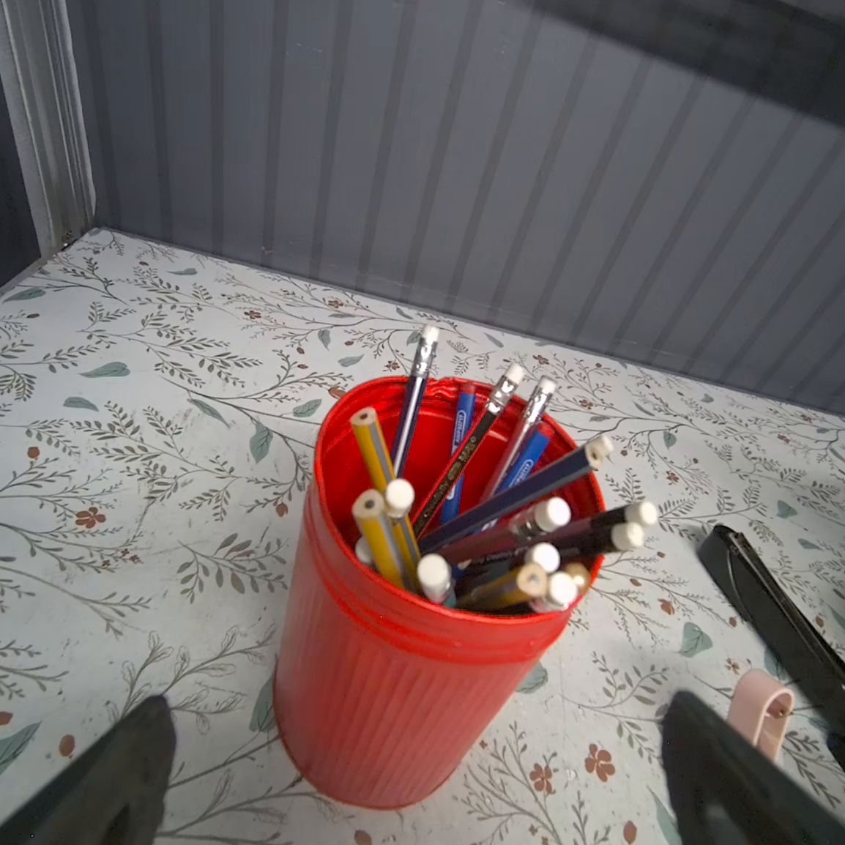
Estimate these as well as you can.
Q1. Euclidean distance, fingertips → the red pencil cup? Tell me briefly.
A1. About 5.2 cm.

